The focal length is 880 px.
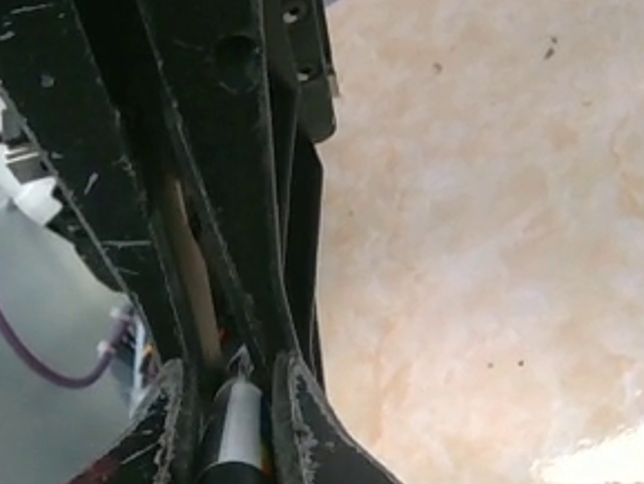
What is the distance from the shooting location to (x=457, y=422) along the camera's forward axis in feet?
1.446

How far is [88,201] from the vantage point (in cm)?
15.0

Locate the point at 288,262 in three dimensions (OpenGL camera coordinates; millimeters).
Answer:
(-7, -4, -190)

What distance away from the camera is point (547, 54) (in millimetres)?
548

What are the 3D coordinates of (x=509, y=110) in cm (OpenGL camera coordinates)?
(11.3, 8.0, -54.0)

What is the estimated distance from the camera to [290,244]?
19.2 centimetres

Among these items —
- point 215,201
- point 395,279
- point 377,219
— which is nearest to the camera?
point 215,201

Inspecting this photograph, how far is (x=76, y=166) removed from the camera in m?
0.147

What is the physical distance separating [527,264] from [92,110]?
0.360 metres

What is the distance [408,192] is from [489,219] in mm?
65

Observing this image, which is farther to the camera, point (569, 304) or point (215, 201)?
point (569, 304)

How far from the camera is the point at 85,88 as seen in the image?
0.141 metres

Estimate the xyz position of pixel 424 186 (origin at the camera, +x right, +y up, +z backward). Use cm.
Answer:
(6.3, 3.4, -54.6)

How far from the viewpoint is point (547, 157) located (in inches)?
19.79

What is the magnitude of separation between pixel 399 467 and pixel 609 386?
0.110 m

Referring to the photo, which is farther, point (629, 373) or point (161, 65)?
point (629, 373)

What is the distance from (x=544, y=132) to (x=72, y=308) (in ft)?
1.295

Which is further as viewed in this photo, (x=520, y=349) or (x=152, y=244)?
(x=520, y=349)

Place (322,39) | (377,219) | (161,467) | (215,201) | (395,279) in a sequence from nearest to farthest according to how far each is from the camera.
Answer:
(161,467)
(215,201)
(322,39)
(395,279)
(377,219)

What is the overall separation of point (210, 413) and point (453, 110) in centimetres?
45.3

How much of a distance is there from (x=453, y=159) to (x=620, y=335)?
0.552 feet

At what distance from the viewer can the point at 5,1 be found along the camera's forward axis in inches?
5.18

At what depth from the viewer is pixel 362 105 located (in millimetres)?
627
